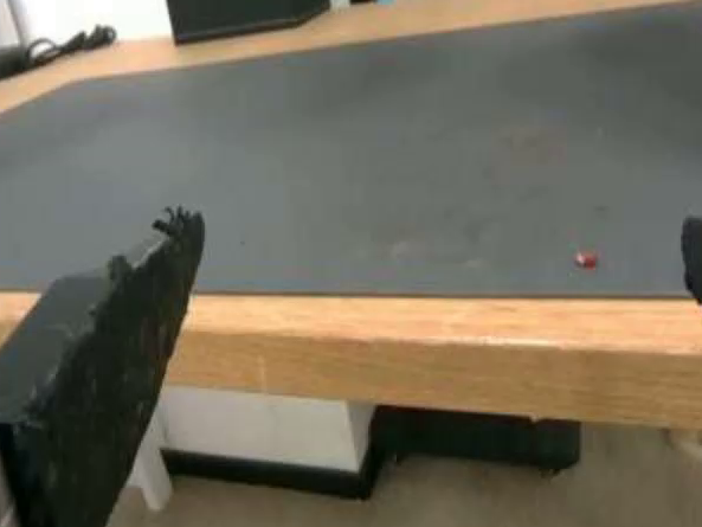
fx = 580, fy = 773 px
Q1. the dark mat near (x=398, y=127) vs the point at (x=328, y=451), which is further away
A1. The more distant is the point at (x=328, y=451).

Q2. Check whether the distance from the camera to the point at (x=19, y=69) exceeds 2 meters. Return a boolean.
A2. false

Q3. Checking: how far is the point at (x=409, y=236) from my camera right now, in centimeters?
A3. The point at (x=409, y=236) sits about 28.5 centimeters away.

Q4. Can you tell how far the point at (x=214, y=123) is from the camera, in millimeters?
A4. The camera is 493 millimeters from the point at (x=214, y=123).

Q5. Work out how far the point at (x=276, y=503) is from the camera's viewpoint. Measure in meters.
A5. About 1.285 meters from the camera.

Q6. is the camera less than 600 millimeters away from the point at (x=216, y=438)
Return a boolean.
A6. false

